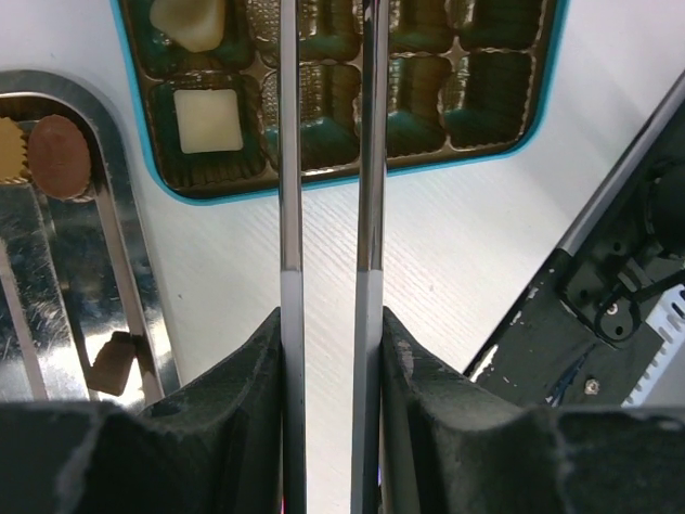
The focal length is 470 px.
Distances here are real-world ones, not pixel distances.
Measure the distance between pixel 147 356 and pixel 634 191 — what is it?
31.5 cm

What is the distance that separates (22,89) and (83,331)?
0.114m

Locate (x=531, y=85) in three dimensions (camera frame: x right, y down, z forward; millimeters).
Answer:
(92, -83, 227)

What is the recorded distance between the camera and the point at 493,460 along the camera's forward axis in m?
0.041

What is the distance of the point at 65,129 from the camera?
0.205 meters

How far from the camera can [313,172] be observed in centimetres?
21.8

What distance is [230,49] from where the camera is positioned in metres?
0.203

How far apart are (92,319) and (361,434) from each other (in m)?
0.172

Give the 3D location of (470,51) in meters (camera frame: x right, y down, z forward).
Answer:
(0.066, -0.105, 0.238)

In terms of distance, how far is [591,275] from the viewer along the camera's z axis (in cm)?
30.4

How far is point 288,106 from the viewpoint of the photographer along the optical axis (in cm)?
11.2

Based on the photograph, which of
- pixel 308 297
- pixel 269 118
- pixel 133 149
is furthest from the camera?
pixel 308 297

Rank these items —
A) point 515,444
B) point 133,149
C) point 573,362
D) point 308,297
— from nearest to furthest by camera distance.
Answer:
point 515,444
point 133,149
point 308,297
point 573,362

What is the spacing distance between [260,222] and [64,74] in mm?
115

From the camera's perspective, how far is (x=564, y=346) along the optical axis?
12.23 inches

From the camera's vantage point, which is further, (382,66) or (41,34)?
(41,34)

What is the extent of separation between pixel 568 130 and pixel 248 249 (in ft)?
0.716

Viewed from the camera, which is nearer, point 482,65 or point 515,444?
point 515,444

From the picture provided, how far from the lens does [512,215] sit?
29.5 centimetres

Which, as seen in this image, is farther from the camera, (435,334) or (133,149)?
(435,334)

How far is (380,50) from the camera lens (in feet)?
0.377

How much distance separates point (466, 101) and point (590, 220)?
137 mm

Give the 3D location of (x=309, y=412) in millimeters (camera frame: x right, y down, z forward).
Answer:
(-19, 88, 265)
